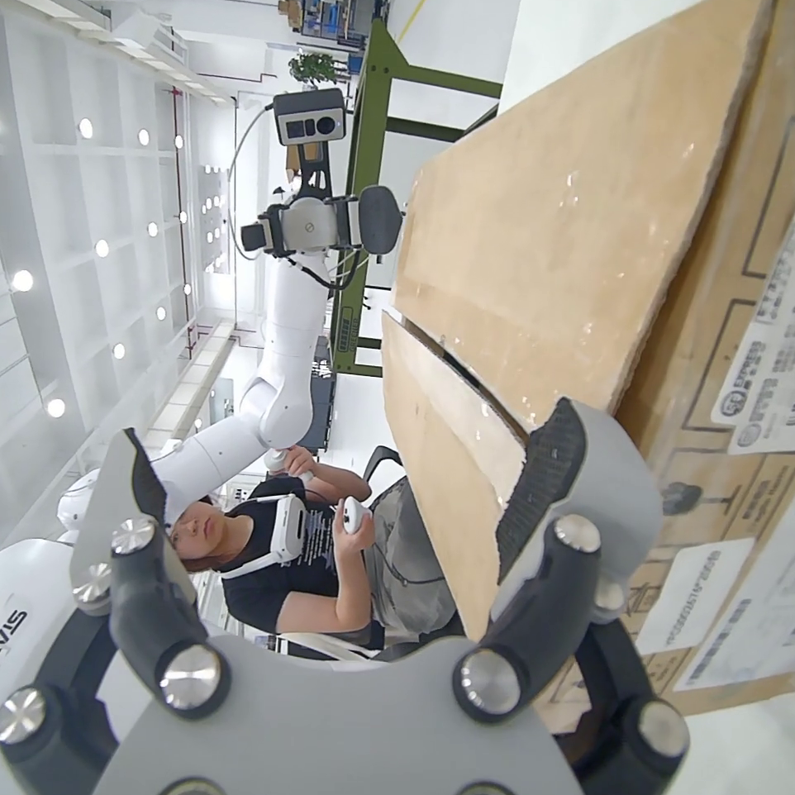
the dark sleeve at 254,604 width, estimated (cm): 9.0
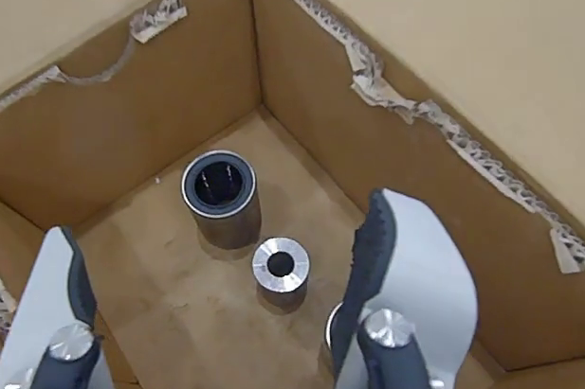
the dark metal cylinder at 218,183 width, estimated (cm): 4.8
